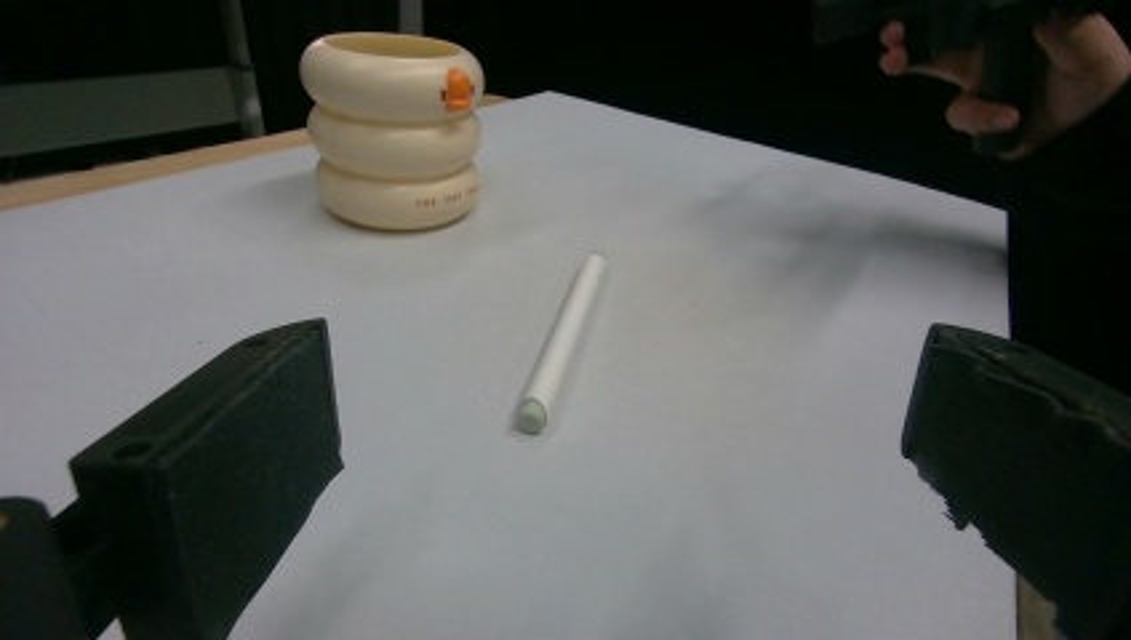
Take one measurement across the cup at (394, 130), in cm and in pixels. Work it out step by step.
True span ≈ 9.8 cm
Opposite edges: (308, 130), (478, 130)
Span in the image = 478 - 308 = 170 px
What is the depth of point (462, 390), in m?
0.240
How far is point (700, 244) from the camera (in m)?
0.386
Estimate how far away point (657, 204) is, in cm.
44.1
